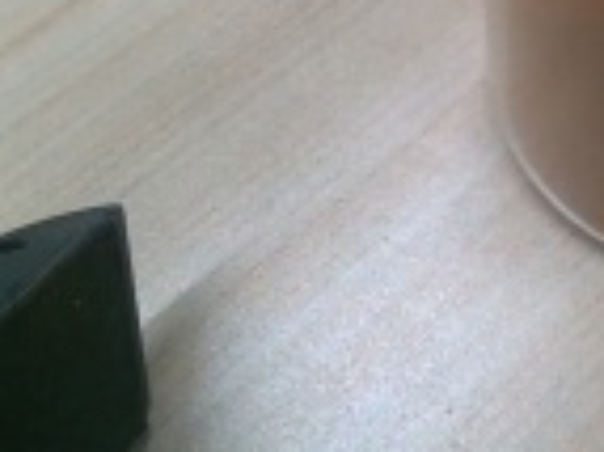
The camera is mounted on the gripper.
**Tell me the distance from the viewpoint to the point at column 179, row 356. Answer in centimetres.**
That's 14.5 centimetres.

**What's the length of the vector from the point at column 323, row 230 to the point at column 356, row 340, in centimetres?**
Just about 1.9 centimetres.

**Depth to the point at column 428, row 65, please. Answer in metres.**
Somewhere near 0.154 metres.

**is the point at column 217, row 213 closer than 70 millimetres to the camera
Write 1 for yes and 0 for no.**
0

